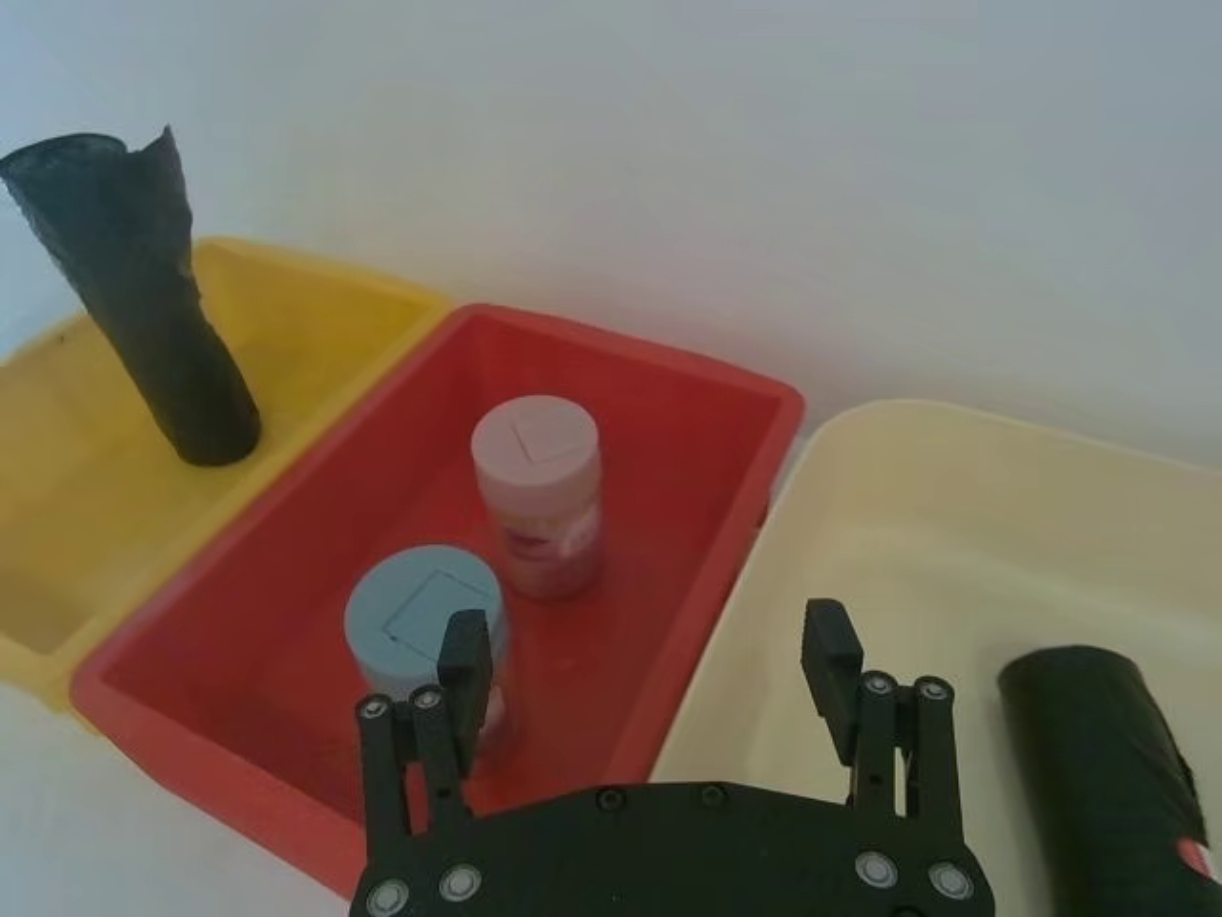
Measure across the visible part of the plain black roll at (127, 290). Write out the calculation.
Real size ~ 16.5 cm
Endpoints: (79, 134), (178, 454)
Size in the image = sqrt((178 - 79)**2 + (454 - 134)**2) = 335 px
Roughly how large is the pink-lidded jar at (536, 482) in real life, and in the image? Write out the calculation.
Real size ~ 9.2 cm
Endpoints: (536, 396), (536, 597)
Size in the image = 597 - 396 = 201 px
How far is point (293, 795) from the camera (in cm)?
21.7
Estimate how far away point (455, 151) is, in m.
0.417
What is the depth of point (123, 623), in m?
0.260
